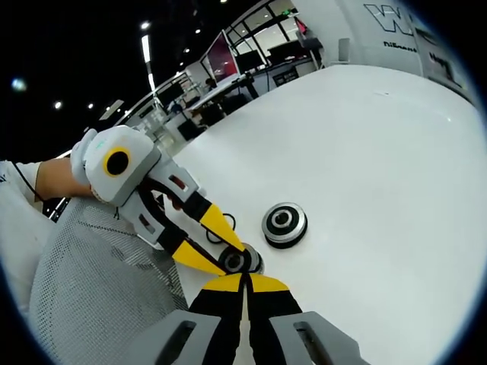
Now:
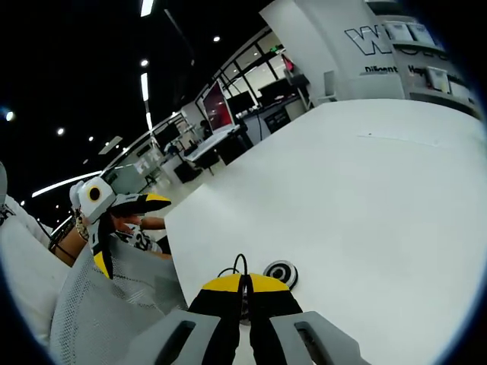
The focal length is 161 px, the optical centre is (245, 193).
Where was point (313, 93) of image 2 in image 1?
[326, 57]
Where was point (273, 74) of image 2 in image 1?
[284, 36]
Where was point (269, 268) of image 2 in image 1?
[272, 210]
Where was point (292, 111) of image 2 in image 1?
[303, 72]
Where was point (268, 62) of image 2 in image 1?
[279, 24]
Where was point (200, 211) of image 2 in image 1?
[198, 157]
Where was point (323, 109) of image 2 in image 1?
[334, 69]
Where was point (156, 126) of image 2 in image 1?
[159, 86]
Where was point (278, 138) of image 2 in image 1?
[286, 89]
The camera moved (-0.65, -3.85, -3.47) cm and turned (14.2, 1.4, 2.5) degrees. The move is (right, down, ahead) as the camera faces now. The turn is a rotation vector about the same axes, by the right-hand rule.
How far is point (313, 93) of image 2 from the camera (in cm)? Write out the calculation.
In image 1: (326, 57)
Lens distortion: too large to triangulate
Depth ≈ 180.7 cm
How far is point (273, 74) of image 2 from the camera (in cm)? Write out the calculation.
In image 1: (284, 36)
Lens distortion: too large to triangulate
Depth ≈ 259.3 cm
